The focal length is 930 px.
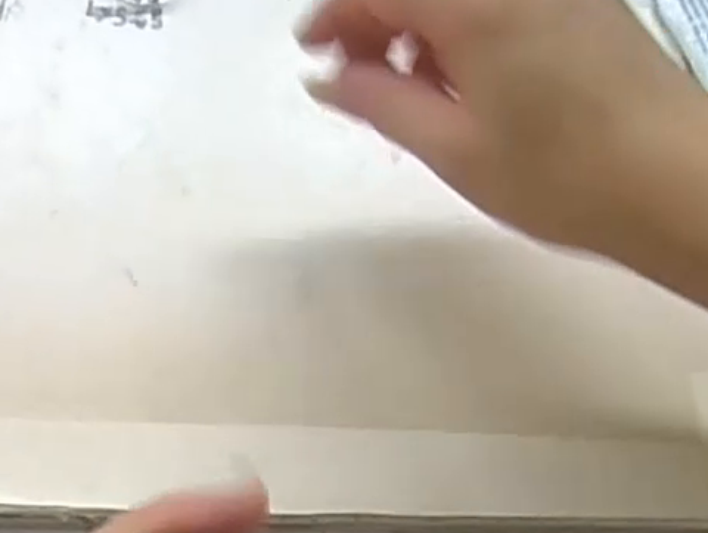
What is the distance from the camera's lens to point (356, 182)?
320 mm

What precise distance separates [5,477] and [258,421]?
2.99 inches

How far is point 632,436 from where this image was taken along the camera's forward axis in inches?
11.81

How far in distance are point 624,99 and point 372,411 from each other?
0.131m

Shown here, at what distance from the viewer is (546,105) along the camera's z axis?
0.223m

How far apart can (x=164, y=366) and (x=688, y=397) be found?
0.166 metres

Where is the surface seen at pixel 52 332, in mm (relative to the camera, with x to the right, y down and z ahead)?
(-95, 21, 295)

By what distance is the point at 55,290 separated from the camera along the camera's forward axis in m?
0.301

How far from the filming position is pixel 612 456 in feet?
0.990

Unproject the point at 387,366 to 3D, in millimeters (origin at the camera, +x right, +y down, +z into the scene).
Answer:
(11, 33, 303)

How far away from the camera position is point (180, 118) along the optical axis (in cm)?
33.8

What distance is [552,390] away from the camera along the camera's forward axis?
30.2 cm

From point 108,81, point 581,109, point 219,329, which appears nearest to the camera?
point 581,109

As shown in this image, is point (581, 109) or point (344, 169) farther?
point (344, 169)

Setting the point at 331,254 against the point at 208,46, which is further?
the point at 208,46

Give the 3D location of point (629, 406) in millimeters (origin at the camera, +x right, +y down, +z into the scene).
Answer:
(88, 45, 298)

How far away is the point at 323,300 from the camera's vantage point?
0.304 meters

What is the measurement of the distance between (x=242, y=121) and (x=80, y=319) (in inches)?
3.67

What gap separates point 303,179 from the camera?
0.324m

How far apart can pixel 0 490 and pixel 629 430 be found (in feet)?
0.635

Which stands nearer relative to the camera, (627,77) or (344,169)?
(627,77)

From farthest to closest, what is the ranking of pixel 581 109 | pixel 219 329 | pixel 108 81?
pixel 108 81 → pixel 219 329 → pixel 581 109
